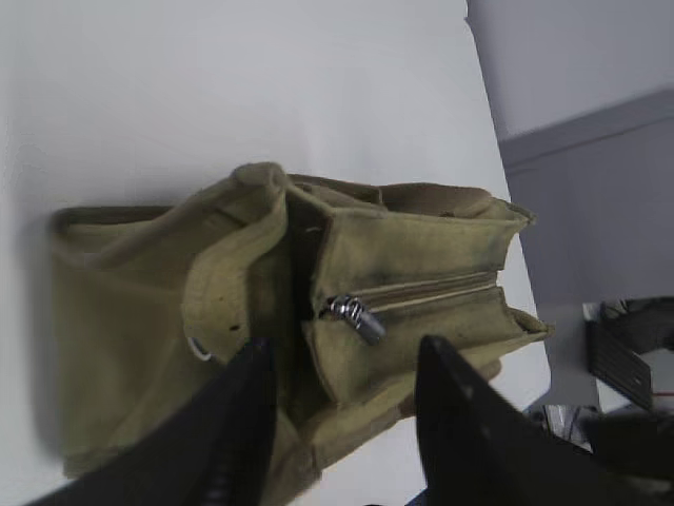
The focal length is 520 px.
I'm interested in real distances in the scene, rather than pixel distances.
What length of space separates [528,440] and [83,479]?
2.41 inches

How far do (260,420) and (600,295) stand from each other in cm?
167.9

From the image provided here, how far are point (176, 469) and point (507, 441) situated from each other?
47 millimetres

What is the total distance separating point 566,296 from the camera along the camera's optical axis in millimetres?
1637

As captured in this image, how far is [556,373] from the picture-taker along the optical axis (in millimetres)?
1782

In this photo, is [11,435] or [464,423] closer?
[464,423]

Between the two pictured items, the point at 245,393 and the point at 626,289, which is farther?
the point at 626,289

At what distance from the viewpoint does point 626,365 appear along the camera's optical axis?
6.439 feet

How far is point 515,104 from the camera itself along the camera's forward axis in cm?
95.7

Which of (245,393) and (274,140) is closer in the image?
(245,393)

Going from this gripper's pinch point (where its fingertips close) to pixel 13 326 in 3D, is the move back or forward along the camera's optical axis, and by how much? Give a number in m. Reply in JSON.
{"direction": "forward", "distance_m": 0.118}

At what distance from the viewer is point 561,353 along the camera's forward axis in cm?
174.5

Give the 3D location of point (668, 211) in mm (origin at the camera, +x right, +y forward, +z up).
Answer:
(871, 1375, 64)

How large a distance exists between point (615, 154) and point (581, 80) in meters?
0.623

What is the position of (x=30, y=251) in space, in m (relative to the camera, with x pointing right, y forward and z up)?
(-0.146, 0.249, -0.007)

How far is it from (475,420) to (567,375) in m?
1.897

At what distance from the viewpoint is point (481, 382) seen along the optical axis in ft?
0.313

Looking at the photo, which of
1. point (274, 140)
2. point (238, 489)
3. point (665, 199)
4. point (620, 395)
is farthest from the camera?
point (620, 395)

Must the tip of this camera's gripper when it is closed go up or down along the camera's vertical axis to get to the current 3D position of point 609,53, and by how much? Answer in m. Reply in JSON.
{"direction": "up", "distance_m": 0.331}

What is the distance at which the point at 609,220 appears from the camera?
1.462 metres

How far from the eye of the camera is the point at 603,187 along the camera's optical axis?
1443 mm

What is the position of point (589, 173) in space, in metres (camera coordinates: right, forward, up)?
(0.702, 1.454, 0.174)

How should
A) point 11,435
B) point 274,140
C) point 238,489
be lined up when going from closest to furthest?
1. point 238,489
2. point 11,435
3. point 274,140

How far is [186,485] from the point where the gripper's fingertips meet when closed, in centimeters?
6.0

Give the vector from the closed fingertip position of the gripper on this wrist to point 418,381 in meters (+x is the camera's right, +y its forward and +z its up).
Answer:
(0.016, -0.003, 0.003)

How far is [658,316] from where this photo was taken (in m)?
1.831

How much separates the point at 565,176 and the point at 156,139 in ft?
4.611
